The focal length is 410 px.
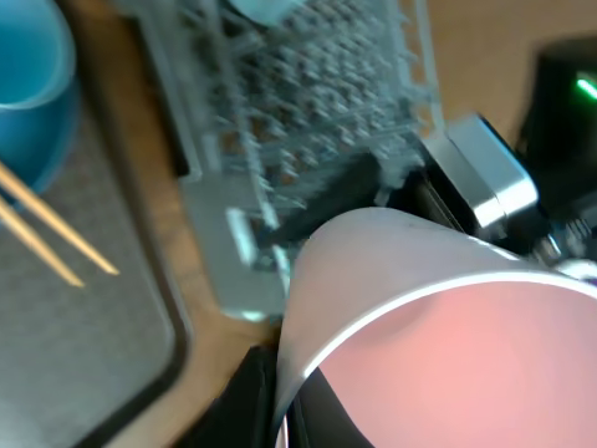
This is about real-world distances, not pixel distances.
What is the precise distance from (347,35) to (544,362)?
0.58 meters

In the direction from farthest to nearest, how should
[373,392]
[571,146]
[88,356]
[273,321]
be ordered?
[273,321] → [88,356] → [571,146] → [373,392]

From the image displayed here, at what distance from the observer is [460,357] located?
123 mm

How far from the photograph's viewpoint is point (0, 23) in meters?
0.23

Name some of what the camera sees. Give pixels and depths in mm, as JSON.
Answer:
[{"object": "pink cup", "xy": [469, 336], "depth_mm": 121}]

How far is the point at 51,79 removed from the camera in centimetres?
21.8

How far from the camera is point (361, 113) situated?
2.088ft

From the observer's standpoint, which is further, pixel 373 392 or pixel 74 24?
pixel 74 24

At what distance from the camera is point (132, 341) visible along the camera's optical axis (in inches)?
13.74

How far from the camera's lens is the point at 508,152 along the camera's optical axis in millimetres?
154

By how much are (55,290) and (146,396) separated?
5.04 inches

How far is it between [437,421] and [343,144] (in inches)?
20.44

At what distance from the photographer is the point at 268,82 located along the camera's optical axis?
1.555ft

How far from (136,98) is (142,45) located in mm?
51

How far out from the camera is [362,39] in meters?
0.62

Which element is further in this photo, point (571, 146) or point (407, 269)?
point (571, 146)

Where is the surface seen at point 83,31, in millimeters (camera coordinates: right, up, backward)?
(-175, 157, -317)

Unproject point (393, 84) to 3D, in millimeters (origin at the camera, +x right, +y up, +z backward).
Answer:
(157, 232, -679)
